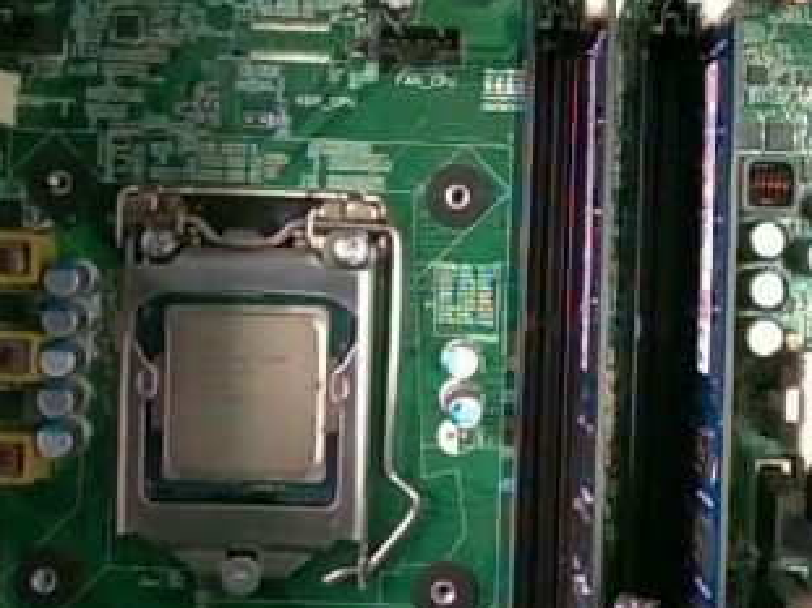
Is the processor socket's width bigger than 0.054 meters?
no
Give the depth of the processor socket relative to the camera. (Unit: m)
0.190
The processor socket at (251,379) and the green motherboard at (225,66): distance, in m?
0.060
